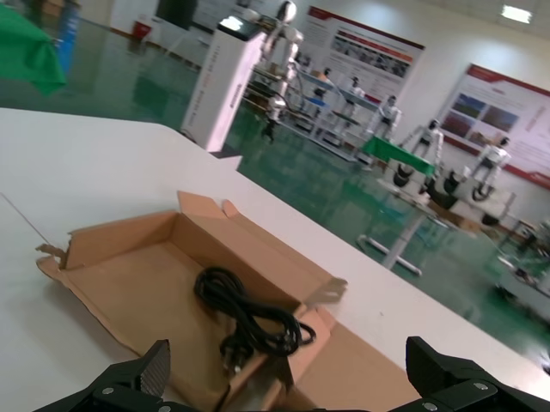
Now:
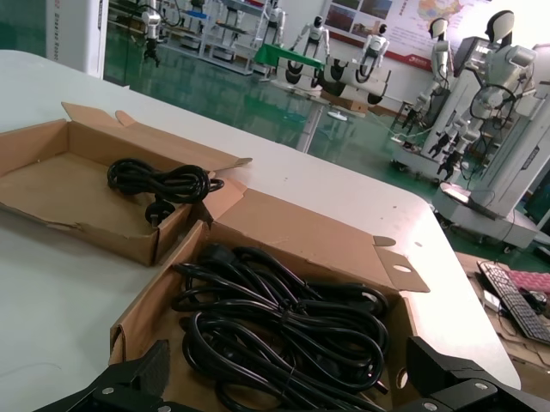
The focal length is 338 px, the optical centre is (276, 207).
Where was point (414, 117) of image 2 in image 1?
[533, 242]
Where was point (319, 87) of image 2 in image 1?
[426, 195]
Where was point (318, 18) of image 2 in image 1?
[434, 122]
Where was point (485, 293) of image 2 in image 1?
out of view
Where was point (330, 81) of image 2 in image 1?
[441, 192]
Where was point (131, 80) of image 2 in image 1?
[245, 147]
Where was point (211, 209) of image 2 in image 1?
[294, 365]
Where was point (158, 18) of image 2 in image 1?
[283, 104]
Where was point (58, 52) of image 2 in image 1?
[193, 121]
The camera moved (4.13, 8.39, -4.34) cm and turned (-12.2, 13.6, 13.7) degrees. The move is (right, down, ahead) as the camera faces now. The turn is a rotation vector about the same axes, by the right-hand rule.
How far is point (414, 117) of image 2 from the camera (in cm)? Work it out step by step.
Match in image 1: (533, 242)
Lens distortion: small
Without the rotation = (533, 242) rotated by (12.2, -13.6, -13.7) degrees = (420, 124)
Shift in y = 124 − 117 = 7 px, too small to triangulate
Depth by eye ≈ 268.9 cm
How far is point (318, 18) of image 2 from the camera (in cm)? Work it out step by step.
Match in image 1: (434, 122)
Lens distortion: small
Without the rotation = (434, 122) rotated by (12.2, -13.6, -13.7) degrees = (321, 23)
Shift in y = 23 − 18 = 5 px, too small to triangulate
Depth by eye ≈ 377.4 cm
